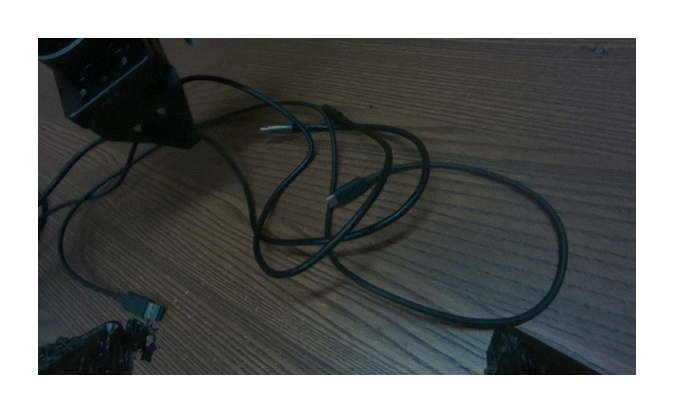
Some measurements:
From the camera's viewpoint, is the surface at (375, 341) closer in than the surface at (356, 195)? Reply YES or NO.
YES
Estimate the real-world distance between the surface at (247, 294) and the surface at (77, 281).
Approximately 18.0 centimetres.
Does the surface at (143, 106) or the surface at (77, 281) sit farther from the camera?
It's the surface at (77, 281).
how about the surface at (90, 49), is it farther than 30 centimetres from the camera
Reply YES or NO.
NO
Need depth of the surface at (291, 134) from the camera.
32.5 centimetres, roughly.
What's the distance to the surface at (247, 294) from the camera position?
About 25.4 centimetres from the camera.
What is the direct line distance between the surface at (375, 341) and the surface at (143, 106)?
It's about 21.2 centimetres.
